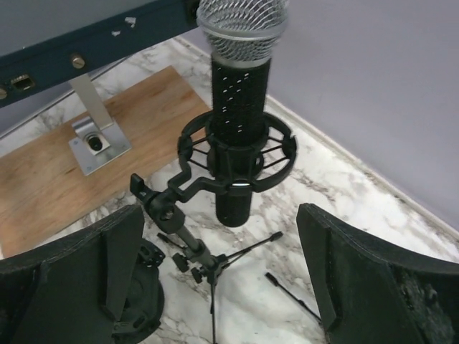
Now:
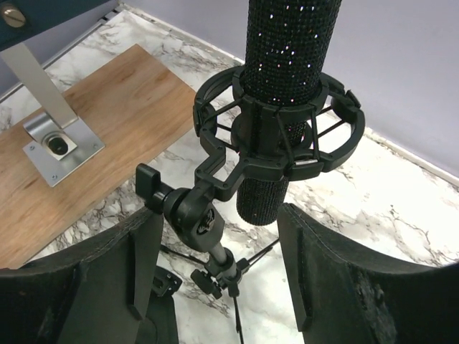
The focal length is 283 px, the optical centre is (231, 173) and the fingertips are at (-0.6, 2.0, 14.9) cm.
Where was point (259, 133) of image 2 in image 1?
[220, 160]
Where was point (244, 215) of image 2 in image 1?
[219, 217]
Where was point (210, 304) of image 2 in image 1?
[194, 289]
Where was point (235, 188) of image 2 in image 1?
[190, 195]
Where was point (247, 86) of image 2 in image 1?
[213, 128]
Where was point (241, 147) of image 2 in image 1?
[209, 168]
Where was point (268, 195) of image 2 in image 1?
[233, 203]
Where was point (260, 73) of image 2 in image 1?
[219, 123]
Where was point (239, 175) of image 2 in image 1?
[194, 187]
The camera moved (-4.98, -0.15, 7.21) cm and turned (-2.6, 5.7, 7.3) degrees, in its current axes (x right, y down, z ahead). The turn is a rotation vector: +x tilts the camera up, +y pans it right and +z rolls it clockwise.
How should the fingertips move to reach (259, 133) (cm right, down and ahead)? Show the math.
In image 1: (220, 160)
Lens distortion: small
With the camera's turn undone = (220, 160) rotated by (2.6, -5.7, -7.3) degrees = (189, 150)
Shift in x = 189 − 259 = -70 px
Pixels from centre = 189 − 231 = -42 px
Depth = (focal length × move right − pixels from centre × move ahead) ÷ shift = (283 × (-4.98) − (-42) × 7.21) ÷ (-70) = (-1409.34 − (-302.82)) ÷ (-70) = -1106.52 ÷ (-70) = 15.8 cm
Right of the camera = (x − centre x) × depth ÷ focal length = (259 − 231) × 15.8 ÷ 283 = 1.6 cm
Down from the camera = (y − centre y) × depth ÷ focal length = (133 − 173) × 15.8 ÷ 283 = -2.2 cm
From the fingertips = (right, down, depth) − fingertips = (1.6, -2.2, 15.8) − (-0.6, 2.0, 14.9) = (2.2, -4.2, 0.9) cm
Would closing now pinch that exact spot? no
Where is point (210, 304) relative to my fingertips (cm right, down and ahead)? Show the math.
In image 1: (194, 289)
Lens distortion: small
With the camera's turn undone = (194, 289) rotated by (2.6, -5.7, -7.3) degrees = (180, 281)
Shift in x = 180 − 210 = -30 px
Pixels from centre = 180 − 231 = -51 px
Depth = (focal length × move right − pixels from centre × move ahead) ÷ shift = (283 × (-4.98) − (-51) × 7.21) ÷ (-30) = (-1409.34 − (-367.71)) ÷ (-30) = -1041.63 ÷ (-30) = 34.7 cm
Right of the camera ≈ -2.6 cm
Down from the camera ≈ 16.3 cm
From the fingertips = (right, down, depth) − fingertips = (-2.6, 16.3, 34.7) − (-0.6, 2.0, 14.9) = (-2.0, 14.3, 19.8) cm
Would closing now pinch that exact spot? no
